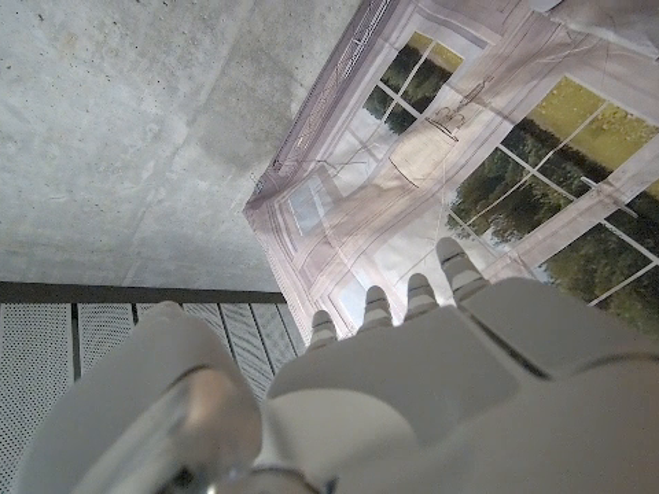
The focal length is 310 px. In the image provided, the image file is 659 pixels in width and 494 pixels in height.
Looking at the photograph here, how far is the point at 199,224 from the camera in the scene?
1246 millimetres

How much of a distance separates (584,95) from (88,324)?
153.6cm

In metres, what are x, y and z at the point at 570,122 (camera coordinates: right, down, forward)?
(0.376, -0.178, 0.488)

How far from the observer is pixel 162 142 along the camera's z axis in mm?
939

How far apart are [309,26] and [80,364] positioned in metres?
1.269

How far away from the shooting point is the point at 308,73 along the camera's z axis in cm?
99.8

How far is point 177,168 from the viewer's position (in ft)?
3.356

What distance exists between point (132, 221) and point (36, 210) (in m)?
0.252

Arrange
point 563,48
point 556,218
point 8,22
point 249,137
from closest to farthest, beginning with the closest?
point 556,218 < point 563,48 < point 8,22 < point 249,137

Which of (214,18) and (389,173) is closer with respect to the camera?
(389,173)

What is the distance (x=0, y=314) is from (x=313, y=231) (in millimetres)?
1106

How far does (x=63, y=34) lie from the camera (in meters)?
0.672

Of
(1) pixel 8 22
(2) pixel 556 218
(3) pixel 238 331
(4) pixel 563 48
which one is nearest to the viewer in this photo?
(2) pixel 556 218

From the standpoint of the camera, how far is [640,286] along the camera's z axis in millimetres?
381

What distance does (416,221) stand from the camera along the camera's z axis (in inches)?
23.31

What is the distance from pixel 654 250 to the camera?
0.388 m

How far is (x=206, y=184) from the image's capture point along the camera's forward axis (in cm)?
112.3

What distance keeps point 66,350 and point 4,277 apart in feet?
0.988

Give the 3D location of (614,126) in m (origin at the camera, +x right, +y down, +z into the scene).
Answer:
(0.413, -0.160, 0.455)

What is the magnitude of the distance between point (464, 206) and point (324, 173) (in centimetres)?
40.9

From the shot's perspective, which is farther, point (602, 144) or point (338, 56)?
point (338, 56)

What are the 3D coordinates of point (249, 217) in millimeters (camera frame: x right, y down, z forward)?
(-270, -90, 1019)

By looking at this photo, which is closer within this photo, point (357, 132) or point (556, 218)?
point (556, 218)
